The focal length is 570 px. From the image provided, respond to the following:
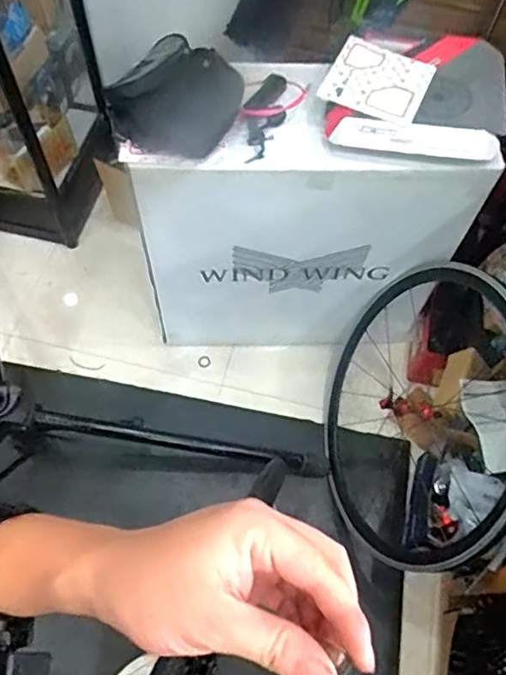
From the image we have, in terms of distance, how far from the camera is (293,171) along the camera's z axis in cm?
104.0

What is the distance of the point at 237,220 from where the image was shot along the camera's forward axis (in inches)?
45.63

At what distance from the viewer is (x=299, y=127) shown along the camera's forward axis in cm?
103.9

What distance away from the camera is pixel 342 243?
1.239m

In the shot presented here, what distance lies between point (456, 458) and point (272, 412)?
1.738 ft

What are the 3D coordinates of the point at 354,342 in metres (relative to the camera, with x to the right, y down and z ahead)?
(0.254, 0.013, 1.425)

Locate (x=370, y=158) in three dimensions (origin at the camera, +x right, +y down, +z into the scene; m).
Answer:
(0.211, -0.321, 1.021)

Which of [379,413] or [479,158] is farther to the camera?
[379,413]

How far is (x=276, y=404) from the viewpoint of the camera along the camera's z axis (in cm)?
154.1

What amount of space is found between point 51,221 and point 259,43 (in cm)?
80.7

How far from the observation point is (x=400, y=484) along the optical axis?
136.6cm

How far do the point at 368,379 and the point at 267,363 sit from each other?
0.289 m

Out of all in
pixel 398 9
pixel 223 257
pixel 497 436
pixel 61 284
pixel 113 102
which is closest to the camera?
pixel 113 102

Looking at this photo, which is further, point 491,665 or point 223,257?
point 223,257

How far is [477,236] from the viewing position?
170.3 centimetres

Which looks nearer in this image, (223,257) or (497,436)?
(497,436)

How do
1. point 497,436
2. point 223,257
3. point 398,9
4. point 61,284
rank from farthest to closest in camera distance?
point 61,284 > point 398,9 > point 223,257 > point 497,436

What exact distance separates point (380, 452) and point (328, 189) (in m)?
0.681

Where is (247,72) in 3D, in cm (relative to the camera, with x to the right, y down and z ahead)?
(-1.0, -50.0, 107.8)

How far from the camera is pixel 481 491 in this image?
1115 millimetres

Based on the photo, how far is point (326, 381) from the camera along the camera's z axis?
1.531 m

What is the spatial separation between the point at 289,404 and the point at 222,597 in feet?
4.186

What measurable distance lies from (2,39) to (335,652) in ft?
4.853
